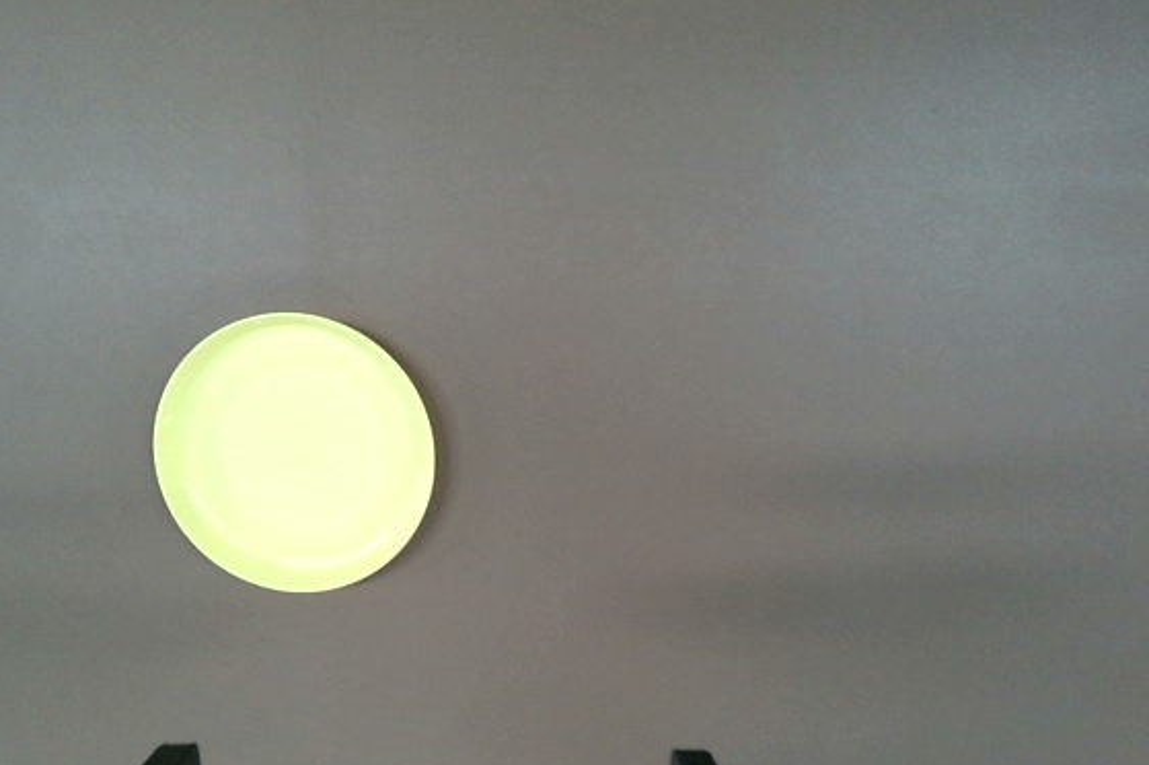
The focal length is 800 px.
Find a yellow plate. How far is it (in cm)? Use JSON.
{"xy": [292, 430], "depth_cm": 52.8}
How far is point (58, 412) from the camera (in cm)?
53.5
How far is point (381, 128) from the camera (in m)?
0.49
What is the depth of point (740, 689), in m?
0.56
